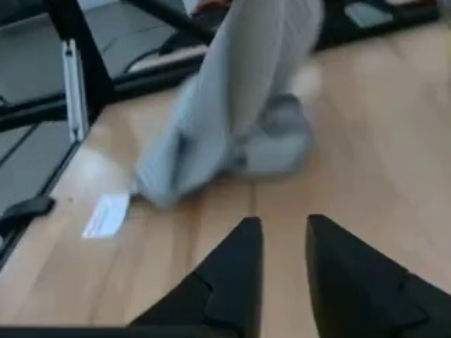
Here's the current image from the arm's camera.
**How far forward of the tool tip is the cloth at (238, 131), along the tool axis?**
24.0 cm

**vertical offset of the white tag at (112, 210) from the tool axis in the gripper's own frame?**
down 14.4 cm

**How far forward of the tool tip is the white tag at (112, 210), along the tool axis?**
28.9 cm

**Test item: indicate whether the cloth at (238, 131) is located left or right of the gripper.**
left

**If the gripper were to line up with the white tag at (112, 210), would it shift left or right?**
left

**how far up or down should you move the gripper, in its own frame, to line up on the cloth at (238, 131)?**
down 4.9 cm

